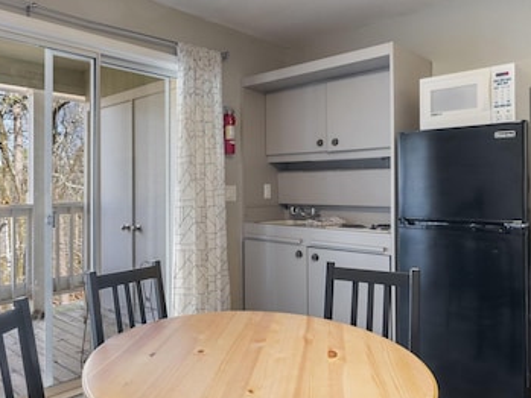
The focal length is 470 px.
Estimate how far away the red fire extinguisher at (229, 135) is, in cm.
356.6
